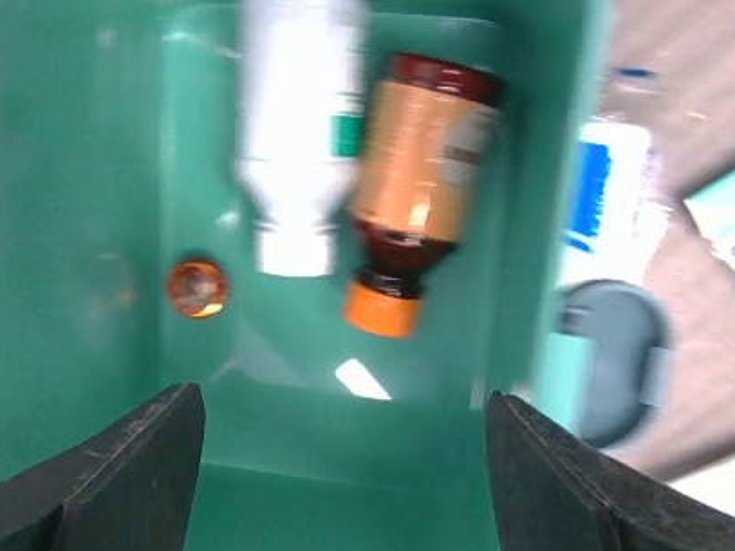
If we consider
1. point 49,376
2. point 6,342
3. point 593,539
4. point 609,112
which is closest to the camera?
point 593,539

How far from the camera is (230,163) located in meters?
0.297

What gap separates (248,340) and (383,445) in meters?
0.076

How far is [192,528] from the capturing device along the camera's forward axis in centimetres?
28.7

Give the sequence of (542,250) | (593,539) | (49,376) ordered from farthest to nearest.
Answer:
(49,376) > (542,250) > (593,539)

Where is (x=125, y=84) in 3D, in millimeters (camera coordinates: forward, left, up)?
(270, 92, 72)

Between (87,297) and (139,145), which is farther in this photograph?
(139,145)

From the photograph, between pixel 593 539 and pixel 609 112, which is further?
pixel 609 112

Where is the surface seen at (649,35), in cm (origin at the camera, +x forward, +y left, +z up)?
(27.0, -10.5, 8.9)

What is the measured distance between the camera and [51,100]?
23.3 cm

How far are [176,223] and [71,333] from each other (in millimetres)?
72

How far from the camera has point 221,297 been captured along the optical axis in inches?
11.99

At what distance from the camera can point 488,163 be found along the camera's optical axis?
0.916 ft

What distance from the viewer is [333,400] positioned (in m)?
0.312

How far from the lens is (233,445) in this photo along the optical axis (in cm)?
32.2

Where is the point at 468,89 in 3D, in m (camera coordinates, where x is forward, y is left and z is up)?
(0.247, -0.034, 0.063)

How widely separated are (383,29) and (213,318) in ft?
0.456

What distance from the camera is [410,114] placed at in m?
0.246

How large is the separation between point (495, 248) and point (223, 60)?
133 mm

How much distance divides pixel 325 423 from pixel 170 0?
185 mm

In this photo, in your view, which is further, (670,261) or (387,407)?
(387,407)

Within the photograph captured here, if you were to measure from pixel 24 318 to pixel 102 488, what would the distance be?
0.527 ft

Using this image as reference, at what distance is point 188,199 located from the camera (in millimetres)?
302
